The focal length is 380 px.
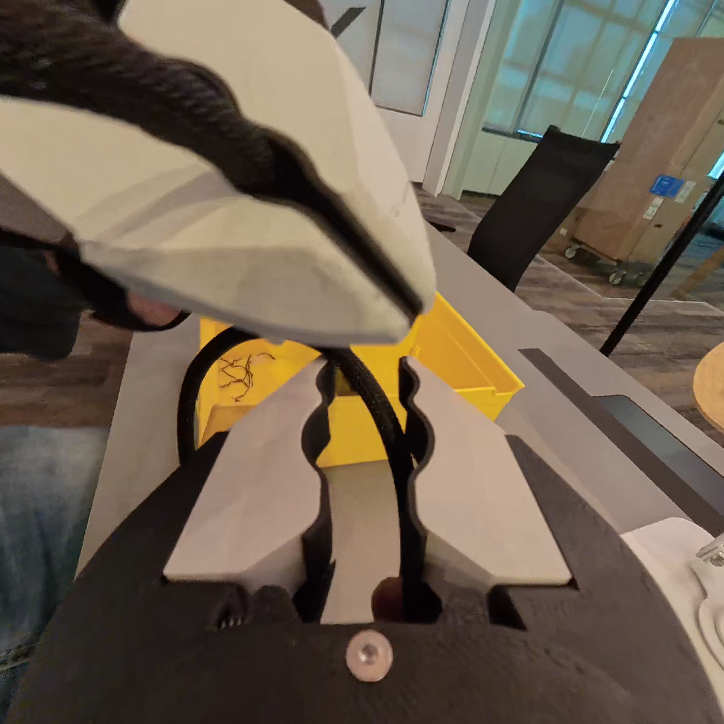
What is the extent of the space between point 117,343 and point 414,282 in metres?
1.814

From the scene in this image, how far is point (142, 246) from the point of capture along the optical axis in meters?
0.063

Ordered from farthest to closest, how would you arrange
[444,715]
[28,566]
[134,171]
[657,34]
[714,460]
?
[657,34] > [714,460] > [28,566] > [134,171] > [444,715]

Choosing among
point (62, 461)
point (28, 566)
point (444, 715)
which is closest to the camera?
point (444, 715)

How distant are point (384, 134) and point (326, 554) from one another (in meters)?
0.082

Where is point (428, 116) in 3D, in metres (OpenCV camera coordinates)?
(0.818, -2.934, 4.911)

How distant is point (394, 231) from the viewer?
6.4cm

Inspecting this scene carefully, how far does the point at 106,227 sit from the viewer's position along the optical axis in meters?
0.065

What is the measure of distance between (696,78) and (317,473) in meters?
4.171

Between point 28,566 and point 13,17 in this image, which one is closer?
point 13,17

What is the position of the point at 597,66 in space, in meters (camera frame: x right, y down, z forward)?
(2.929, -3.602, 5.020)

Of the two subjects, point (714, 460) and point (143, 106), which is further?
point (714, 460)

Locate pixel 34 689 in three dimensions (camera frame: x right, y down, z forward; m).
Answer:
(-0.043, 0.043, 0.046)

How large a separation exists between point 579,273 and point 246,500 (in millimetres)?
4101

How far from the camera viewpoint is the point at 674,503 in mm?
409

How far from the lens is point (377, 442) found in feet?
1.176

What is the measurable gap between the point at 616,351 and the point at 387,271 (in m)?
2.766

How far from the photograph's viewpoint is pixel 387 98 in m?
4.714

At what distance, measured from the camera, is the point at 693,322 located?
120.14 inches

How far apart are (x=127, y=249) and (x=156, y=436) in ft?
1.145

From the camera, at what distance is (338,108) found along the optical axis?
6.9cm

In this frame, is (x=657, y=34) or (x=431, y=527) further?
(x=657, y=34)

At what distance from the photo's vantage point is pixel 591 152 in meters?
1.052
